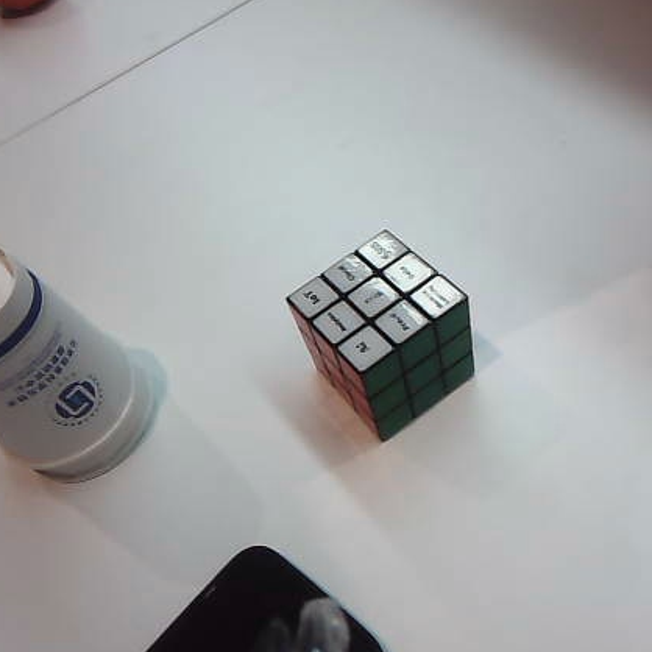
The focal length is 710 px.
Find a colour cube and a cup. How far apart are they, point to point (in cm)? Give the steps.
Colour cube: at (382, 320), depth ≈ 29.2 cm
Cup: at (44, 379), depth ≈ 29.4 cm
Offset in the image plane ≈ 14.2 cm
Depth offset = 29.4 - 29.2 = 0.2 cm
Straight-line distance = sqrt(offset in the image plane^2 + depth offset^2) = sqrt(14.2^2 + 0.2^2) = 14.2 cm
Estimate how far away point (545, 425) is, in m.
0.316
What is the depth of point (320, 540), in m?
0.306
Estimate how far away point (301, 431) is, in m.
0.336
